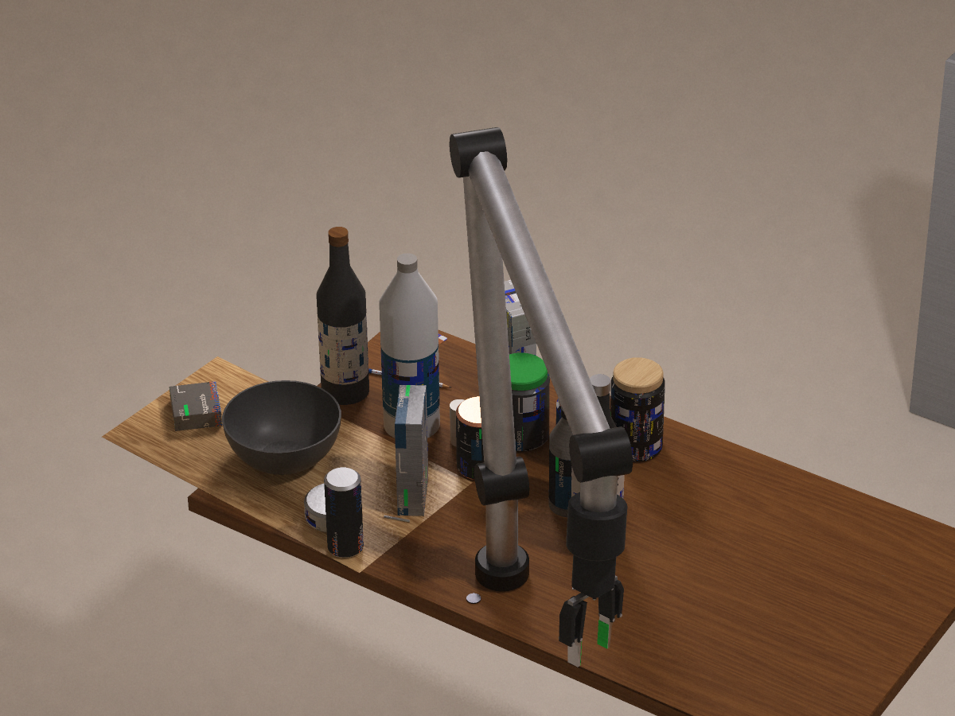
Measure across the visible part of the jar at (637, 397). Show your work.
Physical span ≈ 16.0 cm
Endpoints: (637, 357), (637, 461)
Span in pixels = 461 - 357 = 104 px
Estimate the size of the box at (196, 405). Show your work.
Physical span ≈ 7.2 cm
Endpoints: (172, 408), (219, 403)
Span in pixels = √((219 - 172)² + (408 - 403)²) = 47 px
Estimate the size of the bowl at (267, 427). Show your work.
Physical span ≈ 17.5 cm
Endpoints: (224, 427), (339, 427)
Span in pixels = 339 - 224 = 115 px
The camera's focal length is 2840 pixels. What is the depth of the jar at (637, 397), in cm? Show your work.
Depth = focal length · physical span / span in pixels = 2840 · 16.0 / 104 = 436.9 cm
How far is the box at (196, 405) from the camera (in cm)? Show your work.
Depth = focal length · physical span / span in pixels = 2840 · 7.2 / 47 = 435.1 cm
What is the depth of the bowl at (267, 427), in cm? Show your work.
Depth = focal length · physical span / span in pixels = 2840 · 17.5 / 115 = 432.2 cm
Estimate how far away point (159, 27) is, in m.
7.14
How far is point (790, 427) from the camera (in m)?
5.81
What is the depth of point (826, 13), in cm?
717.0
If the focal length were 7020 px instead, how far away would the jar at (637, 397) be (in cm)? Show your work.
Depth = focal length · physical span / span in pixels = 7020 · 16.0 / 104 = 1080.0 cm
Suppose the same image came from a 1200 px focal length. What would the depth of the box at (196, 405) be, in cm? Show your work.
Depth = focal length · physical span / span in pixels = 1200 · 7.2 / 47 = 183.8 cm
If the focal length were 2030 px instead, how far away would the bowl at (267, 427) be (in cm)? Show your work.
Depth = focal length · physical span / span in pixels = 2030 · 17.5 / 115 = 308.9 cm
